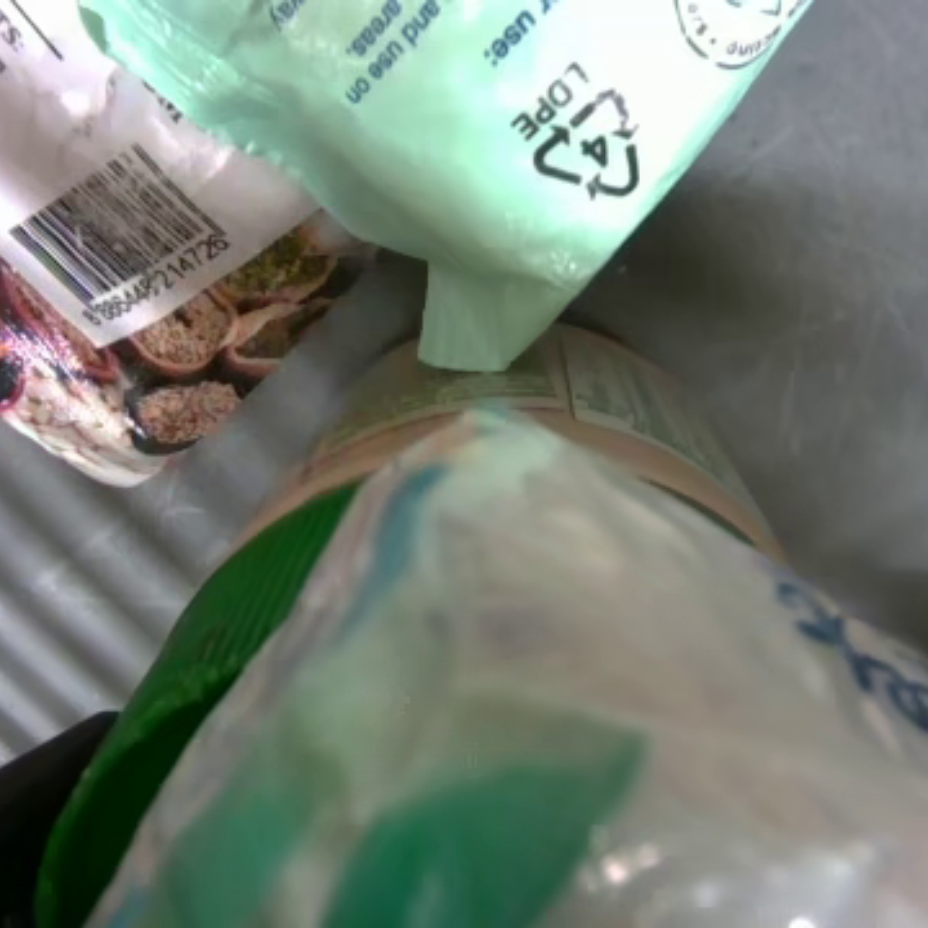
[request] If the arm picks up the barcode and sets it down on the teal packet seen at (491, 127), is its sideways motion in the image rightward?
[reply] yes
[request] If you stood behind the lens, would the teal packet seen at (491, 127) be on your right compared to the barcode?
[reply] yes
